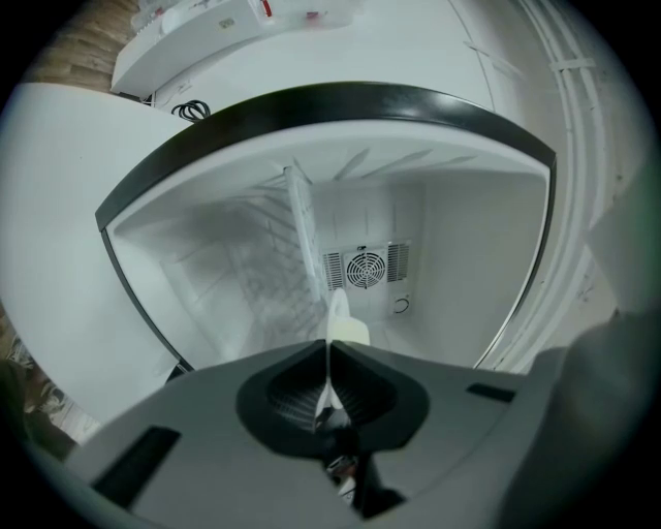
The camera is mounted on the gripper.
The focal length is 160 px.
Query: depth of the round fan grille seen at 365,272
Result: 0.313 meters
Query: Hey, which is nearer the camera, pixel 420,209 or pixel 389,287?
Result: Pixel 420,209
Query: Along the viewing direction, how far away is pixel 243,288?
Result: 0.283 meters
